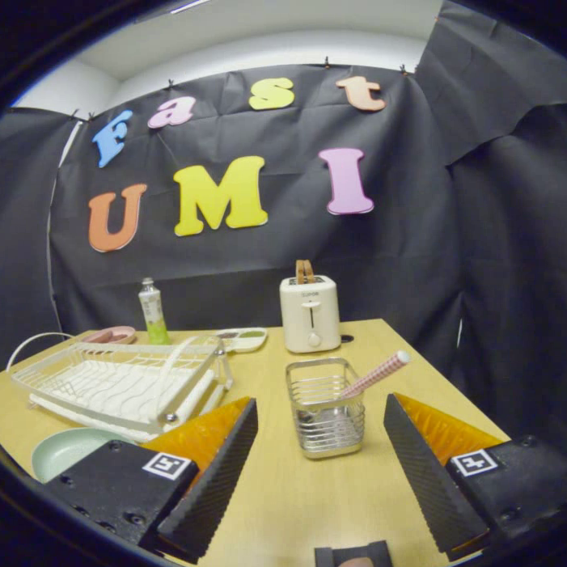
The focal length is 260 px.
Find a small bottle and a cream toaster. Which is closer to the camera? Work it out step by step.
Small bottle: at (152, 311), depth ≈ 56.4 cm
Cream toaster: at (310, 314), depth ≈ 50.6 cm
Comparison: 50.6 < 56.4
Answer: cream toaster
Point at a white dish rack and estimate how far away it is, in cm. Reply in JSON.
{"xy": [121, 387], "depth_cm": 32.5}
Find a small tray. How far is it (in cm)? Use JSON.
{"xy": [242, 336], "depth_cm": 63.6}
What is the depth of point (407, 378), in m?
0.385
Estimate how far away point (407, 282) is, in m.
0.822
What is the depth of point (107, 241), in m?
0.716
